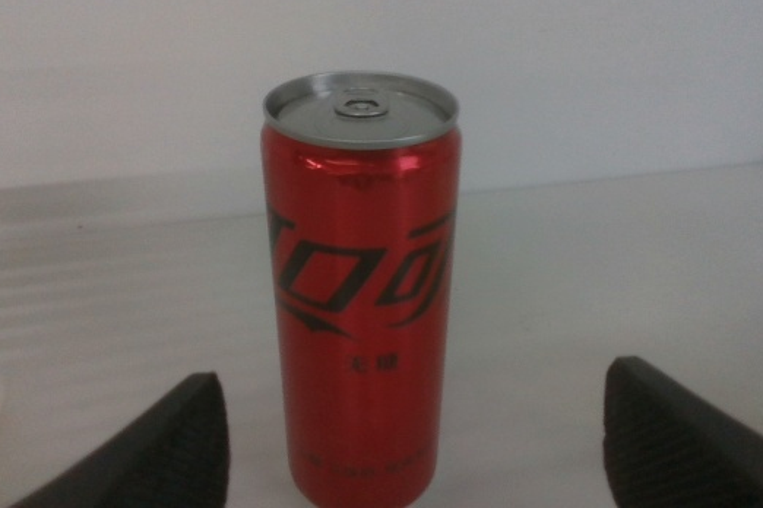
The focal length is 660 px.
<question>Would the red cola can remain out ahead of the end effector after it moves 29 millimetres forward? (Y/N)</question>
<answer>Y</answer>
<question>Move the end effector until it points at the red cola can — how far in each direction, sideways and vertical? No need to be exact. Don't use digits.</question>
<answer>left: thirteen millimetres, then up: thirty-eight millimetres</answer>
